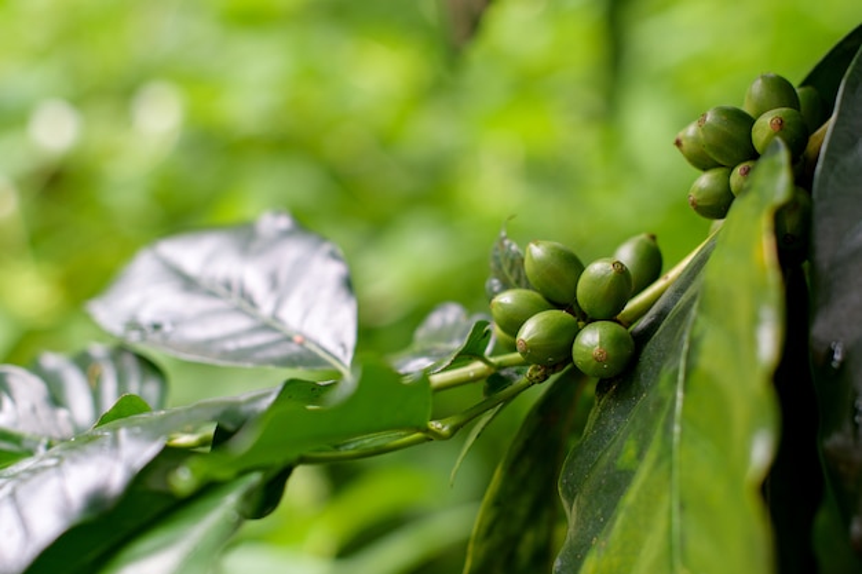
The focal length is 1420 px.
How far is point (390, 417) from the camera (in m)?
0.291
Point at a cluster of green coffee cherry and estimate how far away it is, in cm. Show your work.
Position in the image: (747, 142)
Endpoints: (716, 218), (789, 81)
Size in pixels = √((789 - 716)² + (218 - 81)²) = 155 px
Physical size ≈ 3.4 cm
Distance from the camera = focal length · physical size / size in pixels = 1420 · 3.4 / 155 = 31.1 cm
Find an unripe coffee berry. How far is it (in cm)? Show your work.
Position in the image: (547, 337)
Endpoints: (519, 353), (577, 321)
Size in pixels = √((577 - 519)² + (353 - 321)²) = 66 px
Physical size ≈ 1.4 cm
Distance from the camera = focal length · physical size / size in pixels = 1420 · 1.4 / 66 = 30.1 cm
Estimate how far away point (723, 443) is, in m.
0.247
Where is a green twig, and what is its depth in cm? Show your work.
Position in the image: (427, 432)
Endpoints: (298, 463), (534, 383)
Size in pixels = √((534 - 298)² + (463 - 383)²) = 249 px
Physical size ≈ 5.5 cm
Distance from the camera = focal length · physical size / size in pixels = 1420 · 5.5 / 249 = 31.4 cm
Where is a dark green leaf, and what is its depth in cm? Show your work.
Position in the image: (238, 299)
Endpoints: (95, 299), (354, 302)
Size in pixels = √((354 - 95)² + (302 - 299)²) = 259 px
Physical size ≈ 7.4 cm
Distance from the camera = focal length · physical size / size in pixels = 1420 · 7.4 / 259 = 40.6 cm
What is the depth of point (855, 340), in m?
0.262
